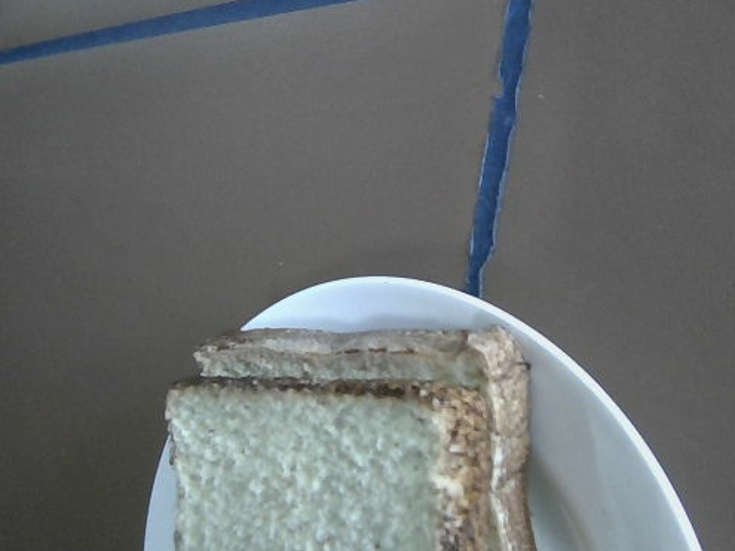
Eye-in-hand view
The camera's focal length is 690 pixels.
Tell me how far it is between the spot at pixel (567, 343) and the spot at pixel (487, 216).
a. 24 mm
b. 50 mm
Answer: b
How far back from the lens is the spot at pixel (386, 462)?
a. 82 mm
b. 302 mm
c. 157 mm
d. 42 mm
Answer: c
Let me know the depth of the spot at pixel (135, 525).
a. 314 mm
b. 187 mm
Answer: a
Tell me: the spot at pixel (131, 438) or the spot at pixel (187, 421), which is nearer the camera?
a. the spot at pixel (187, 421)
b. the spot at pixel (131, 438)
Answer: a
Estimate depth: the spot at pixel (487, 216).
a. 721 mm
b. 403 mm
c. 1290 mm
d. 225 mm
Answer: d
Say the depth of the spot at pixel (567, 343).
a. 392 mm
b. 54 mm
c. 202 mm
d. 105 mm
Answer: c
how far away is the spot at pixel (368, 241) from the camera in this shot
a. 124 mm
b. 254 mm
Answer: b
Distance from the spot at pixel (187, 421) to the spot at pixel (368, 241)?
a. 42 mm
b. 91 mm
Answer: b
